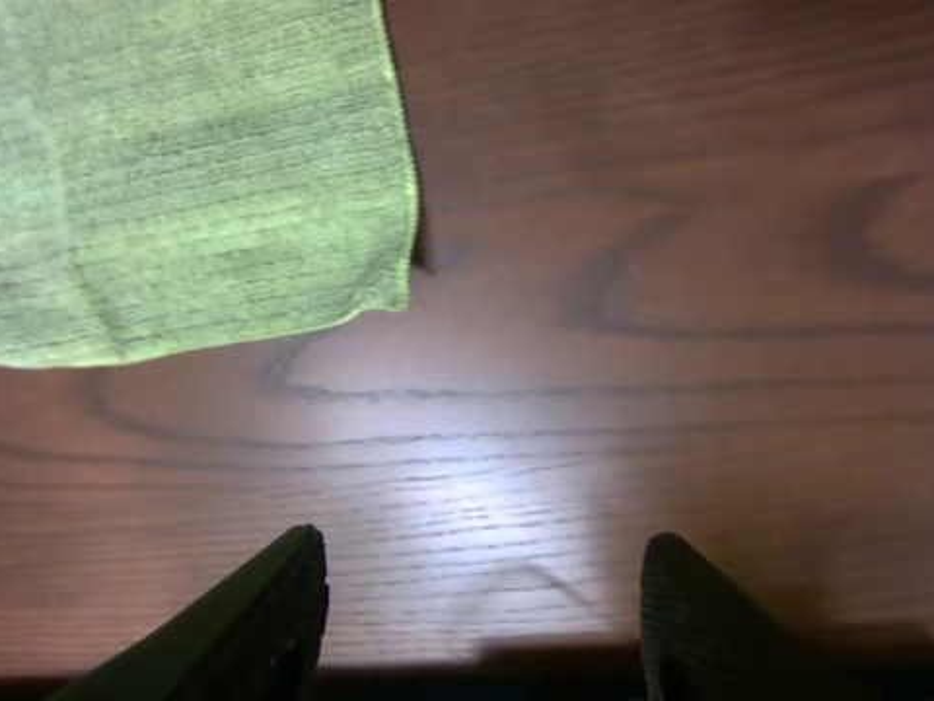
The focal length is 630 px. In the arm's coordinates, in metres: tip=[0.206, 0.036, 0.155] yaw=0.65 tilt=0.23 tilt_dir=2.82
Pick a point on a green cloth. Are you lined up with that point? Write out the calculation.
Green cloth: pixel (144, 193)
Going straight down, the gripper lands at: (538, 336)
Gap right in the picture ≈ -0.165 m
Gap up in the picture ≈ 0.056 m
Picture right, in the arm's axes = (cos(yaw), sin(yaw)) = (cos(0.65), sin(0.65)) = (0.796, 0.605)
Picture up, in the arm's axes = (-sin(yaw), cos(yaw)) = (-0.605, 0.796)
Move = gap right × picture right + gap up × picture up = -0.165 × (0.796, 0.605) + 0.056 × (-0.605, 0.796) = (-0.165, -0.055) m
Goal = tip + move = (0.206, 0.036) + (-0.165, -0.055) = (0.041, -0.019) m
Length of the move = √((-0.165)² + (-0.055)²) = 0.174 m
Lined up (within 0.02 m)? 0.174 ≥ 0.02, so no
